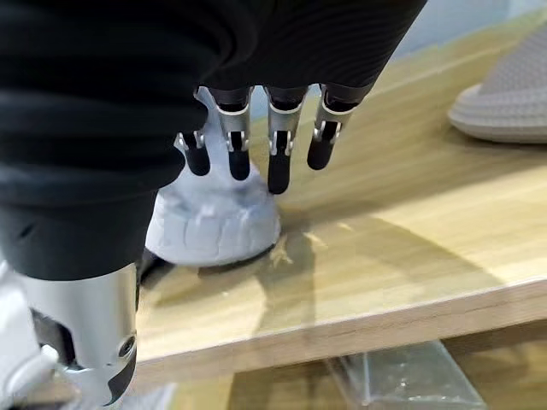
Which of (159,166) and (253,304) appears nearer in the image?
(159,166)

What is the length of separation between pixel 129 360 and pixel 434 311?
0.109m

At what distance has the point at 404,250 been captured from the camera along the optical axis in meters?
0.132

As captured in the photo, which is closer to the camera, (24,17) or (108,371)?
(24,17)

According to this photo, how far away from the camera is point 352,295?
0.123 meters

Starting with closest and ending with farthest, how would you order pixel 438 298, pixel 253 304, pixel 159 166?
1. pixel 159 166
2. pixel 438 298
3. pixel 253 304

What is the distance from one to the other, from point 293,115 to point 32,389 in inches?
6.90

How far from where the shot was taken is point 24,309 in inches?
5.26

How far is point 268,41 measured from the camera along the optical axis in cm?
6.7

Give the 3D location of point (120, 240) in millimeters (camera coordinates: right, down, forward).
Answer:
(-31, 5, 61)

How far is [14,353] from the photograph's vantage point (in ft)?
0.395

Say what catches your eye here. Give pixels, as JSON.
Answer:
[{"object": "grey slipper", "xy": [214, 214]}]

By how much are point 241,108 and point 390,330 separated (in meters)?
0.122

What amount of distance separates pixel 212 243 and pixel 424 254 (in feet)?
0.371

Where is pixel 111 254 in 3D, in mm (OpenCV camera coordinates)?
(-33, 8, 60)

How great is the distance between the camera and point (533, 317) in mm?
99

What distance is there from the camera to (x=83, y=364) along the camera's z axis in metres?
0.069

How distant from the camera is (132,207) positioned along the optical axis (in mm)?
59
